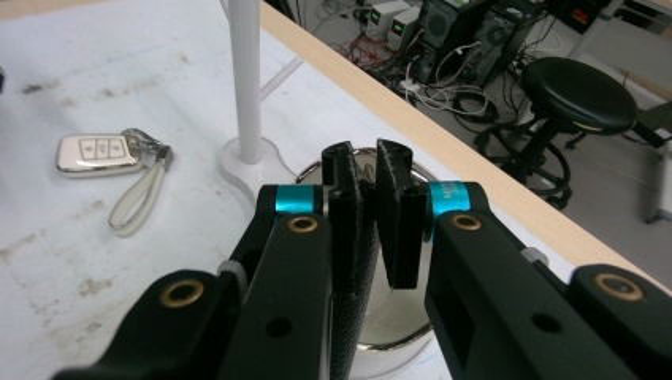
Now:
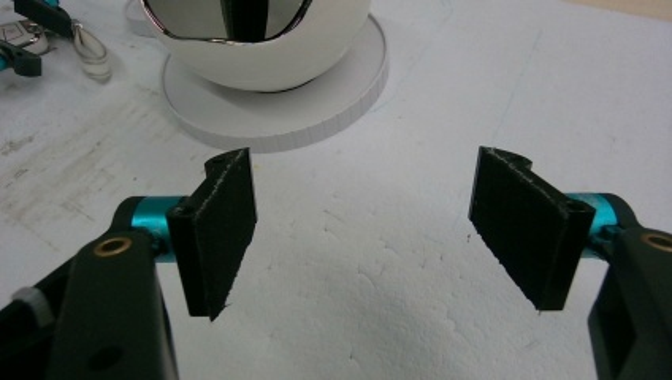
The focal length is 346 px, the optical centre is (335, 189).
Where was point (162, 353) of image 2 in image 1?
on the gripper
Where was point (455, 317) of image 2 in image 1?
out of view
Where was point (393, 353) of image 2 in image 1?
out of view
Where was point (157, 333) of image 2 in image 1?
on the gripper
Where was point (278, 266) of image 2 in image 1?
out of view
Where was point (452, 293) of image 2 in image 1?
out of view
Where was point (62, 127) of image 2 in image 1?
[140, 278]
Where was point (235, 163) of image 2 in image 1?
on the gripper
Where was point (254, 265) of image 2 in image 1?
out of view
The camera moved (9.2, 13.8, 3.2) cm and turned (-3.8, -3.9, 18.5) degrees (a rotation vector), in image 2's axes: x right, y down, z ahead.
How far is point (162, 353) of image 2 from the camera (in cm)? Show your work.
In image 1: it moves with the camera, so can't triangulate
Depth by eye ≈ 4.8 cm
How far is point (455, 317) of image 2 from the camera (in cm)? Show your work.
In image 1: out of view, so can't triangulate
Depth by eye ≈ 15.7 cm
